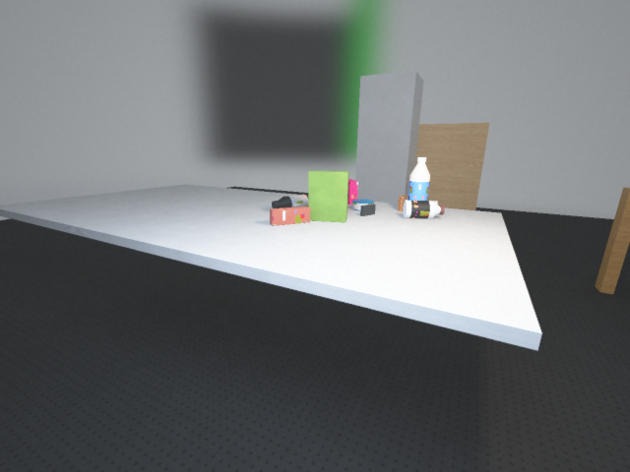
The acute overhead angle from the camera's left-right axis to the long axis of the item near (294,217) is 25°.
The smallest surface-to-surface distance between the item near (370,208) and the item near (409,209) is 9.6 cm.
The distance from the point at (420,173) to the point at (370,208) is 20.8 cm.
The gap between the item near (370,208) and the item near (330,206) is 7.5 cm.
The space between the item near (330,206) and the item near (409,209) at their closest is 19.8 cm.
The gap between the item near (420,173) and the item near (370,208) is 12.1 cm.
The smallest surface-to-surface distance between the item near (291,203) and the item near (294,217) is 15.1 cm.
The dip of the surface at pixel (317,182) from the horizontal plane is 90°.
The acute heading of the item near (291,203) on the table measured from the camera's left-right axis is 39°.
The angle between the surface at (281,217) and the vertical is 0°.
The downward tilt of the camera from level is 16°.
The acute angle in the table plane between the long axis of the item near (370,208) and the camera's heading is 51°.
